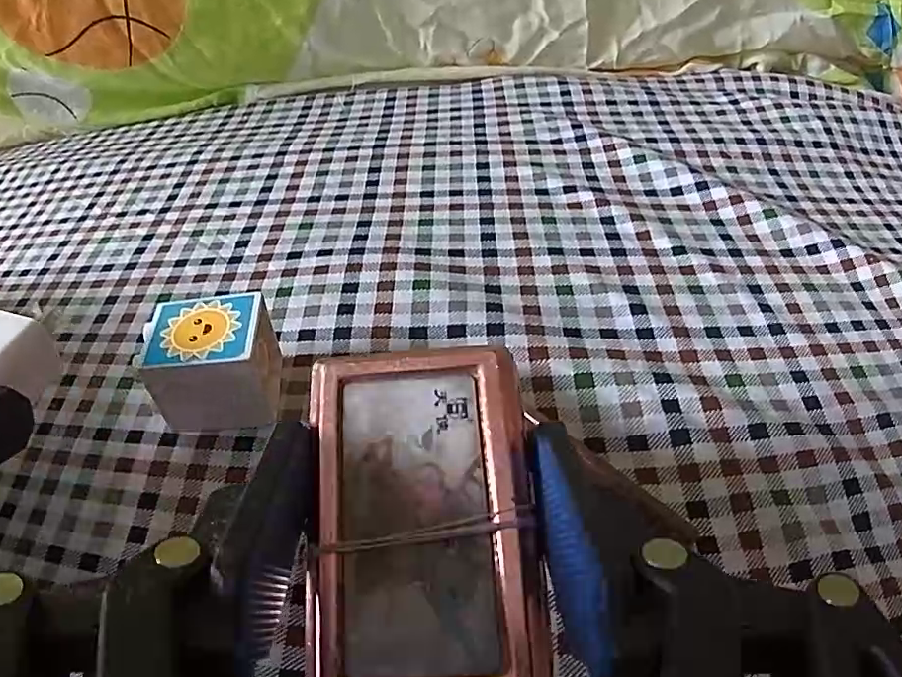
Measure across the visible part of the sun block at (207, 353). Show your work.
Actual size ≈ 4.4 cm
Endpoints: (201, 298), (217, 432)
Size in the image = √((217 - 201)² + (432 - 298)²) = 135 px
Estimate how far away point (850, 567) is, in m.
0.125
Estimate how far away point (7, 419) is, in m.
0.132
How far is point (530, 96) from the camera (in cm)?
36.7
